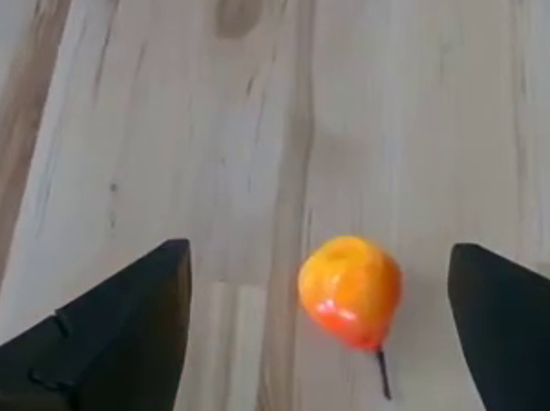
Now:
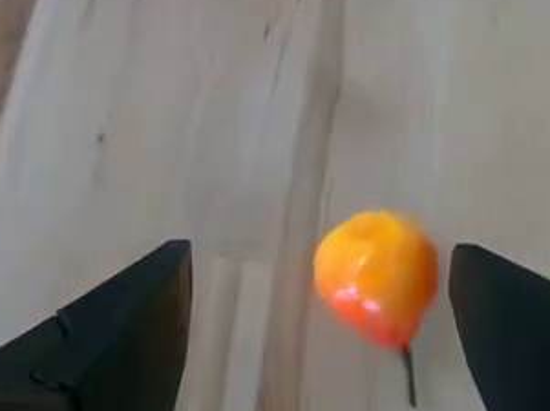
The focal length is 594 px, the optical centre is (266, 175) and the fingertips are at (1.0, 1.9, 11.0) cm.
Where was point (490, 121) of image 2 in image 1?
[441, 152]
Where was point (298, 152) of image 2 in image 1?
[281, 189]
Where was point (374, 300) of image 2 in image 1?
[349, 311]
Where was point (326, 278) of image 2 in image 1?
[308, 295]
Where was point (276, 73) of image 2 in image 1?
[259, 123]
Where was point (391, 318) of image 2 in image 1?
[365, 325]
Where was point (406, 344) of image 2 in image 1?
[379, 346]
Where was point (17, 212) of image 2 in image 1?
[46, 253]
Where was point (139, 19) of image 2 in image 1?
[141, 85]
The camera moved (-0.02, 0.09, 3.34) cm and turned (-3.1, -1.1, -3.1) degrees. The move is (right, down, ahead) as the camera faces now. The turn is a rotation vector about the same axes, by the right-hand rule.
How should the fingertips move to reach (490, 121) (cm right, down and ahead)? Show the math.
In image 1: (441, 152)
Lens distortion: small
Without the rotation = (441, 152) rotated by (3.1, 1.1, 3.1) degrees = (456, 129)
Shift in x = 456 - 490 = -34 px
Pixels from centre = 456 - 266 = 190 px
Depth = (focal length * move right - pixels from centre * move ahead) / shift = (594 * (-0.02) - 190 * 3.34) / (-34) = (-11.88 - 634.6) / (-34) = -646.48 / (-34) = 19.0 cm
Right of the camera = (x - centre x) * depth / focal length = (490 - 266) * 19.0 / 594 = 7.2 cm
Down from the camera = (y - centre y) * depth / focal length = (121 - 175) * 19.0 / 594 = -1.7 cm
Offset = (right, down, depth) - fingertips = (7.2, -1.7, 19.0) - (1.0, 1.9, 11.0) = (6.2, -3.6, 8.0) cm
If I closed now, would that point be between the fingertips? no
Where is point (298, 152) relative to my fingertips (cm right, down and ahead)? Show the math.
In image 1: (281, 189)
Lens distortion: small
Without the rotation = (281, 189) rotated by (3.1, 1.1, 3.1) degrees = (293, 158)
Shift in y = 158 - 152 = 6 px, too small to triangulate
Estimated depth: about 17.8 cm
Right of the camera = (x - centre x) * depth / focal length = (298 - 266) * 17.8 / 594 = 1.0 cm
Down from the camera = (y - centre y) * depth / focal length = (152 - 175) * 17.8 / 594 = -0.7 cm
Offset = (right, down, depth) - fingertips = (1.0, -0.7, 17.8) - (1.0, 1.9, 11.0) = (0.0, -2.6, 6.8) cm
If I closed now, would that point be between the fingertips? no
